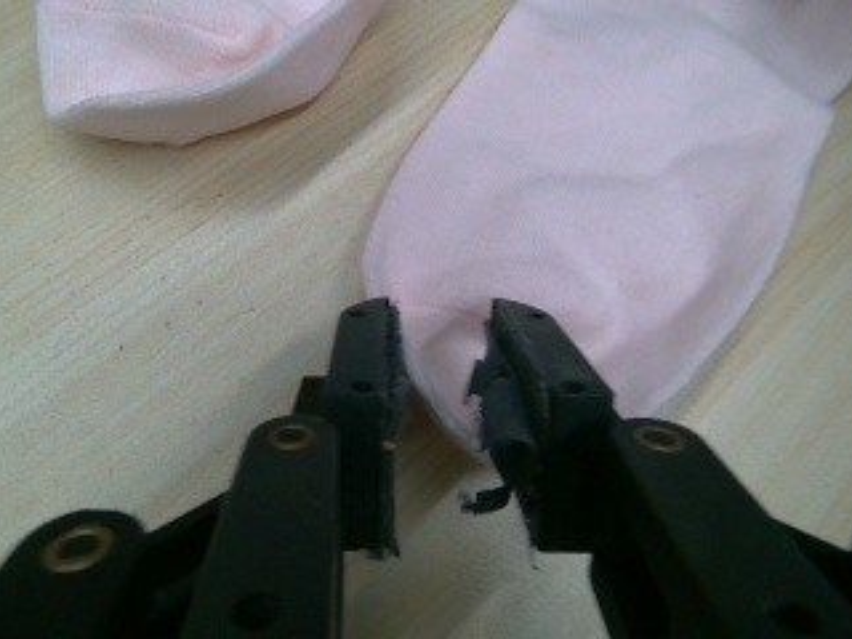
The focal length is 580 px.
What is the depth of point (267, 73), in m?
0.109
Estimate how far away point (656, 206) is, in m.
0.132
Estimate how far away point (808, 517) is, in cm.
11.9
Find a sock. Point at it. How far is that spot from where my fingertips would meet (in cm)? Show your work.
Where the fingertips would meet: at (440, 358), depth ≈ 11.4 cm
Sock: at (592, 195), depth ≈ 11.9 cm
Ahead = object depth - fingertip depth = 11.9 - 11.4 = 0.5 cm
Right of the fingertips ≈ 3.2 cm
Down from the fingertips ≈ -3.3 cm
Total distance = √(ahead² + right² + down²) = √(0.5² + 3.2² + (-3.3)²) = 4.6 cm
